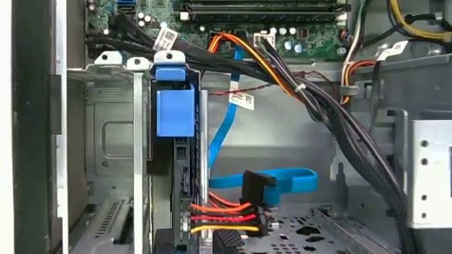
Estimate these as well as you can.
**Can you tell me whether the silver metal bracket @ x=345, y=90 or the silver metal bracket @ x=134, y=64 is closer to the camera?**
The silver metal bracket @ x=134, y=64 is closest.

